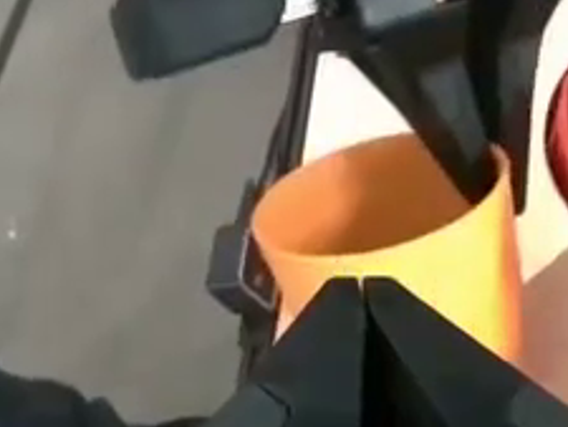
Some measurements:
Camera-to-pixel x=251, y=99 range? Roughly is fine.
2.0 metres
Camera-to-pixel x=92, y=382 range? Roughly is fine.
1.8 metres
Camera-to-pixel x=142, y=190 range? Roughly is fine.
2.0 metres
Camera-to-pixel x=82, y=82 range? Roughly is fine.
2.3 metres
